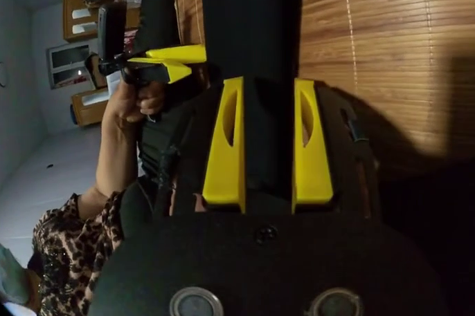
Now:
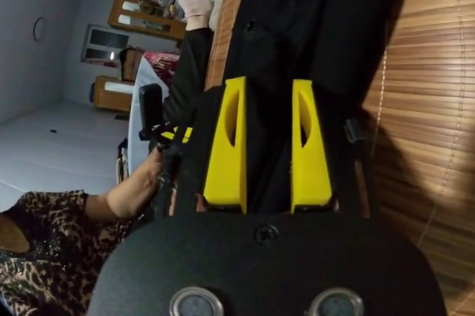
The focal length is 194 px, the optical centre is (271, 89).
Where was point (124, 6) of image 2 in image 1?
[74, 15]
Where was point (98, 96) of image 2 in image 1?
[80, 115]
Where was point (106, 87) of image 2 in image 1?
[85, 103]
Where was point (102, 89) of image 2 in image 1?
[82, 106]
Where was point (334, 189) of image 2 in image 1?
on the gripper
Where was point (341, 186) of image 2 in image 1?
on the gripper
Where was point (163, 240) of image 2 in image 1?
on the gripper
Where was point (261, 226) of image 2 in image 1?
on the gripper
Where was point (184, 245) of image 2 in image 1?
on the gripper
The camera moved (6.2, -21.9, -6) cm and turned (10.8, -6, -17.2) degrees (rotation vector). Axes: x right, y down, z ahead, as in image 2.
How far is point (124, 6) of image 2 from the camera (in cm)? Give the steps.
In image 1: (74, 15)
Lens distortion: too large to triangulate
Depth ≈ 338.5 cm
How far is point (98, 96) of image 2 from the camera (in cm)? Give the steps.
In image 1: (80, 115)
Lens distortion: too large to triangulate
Depth ≈ 333.5 cm
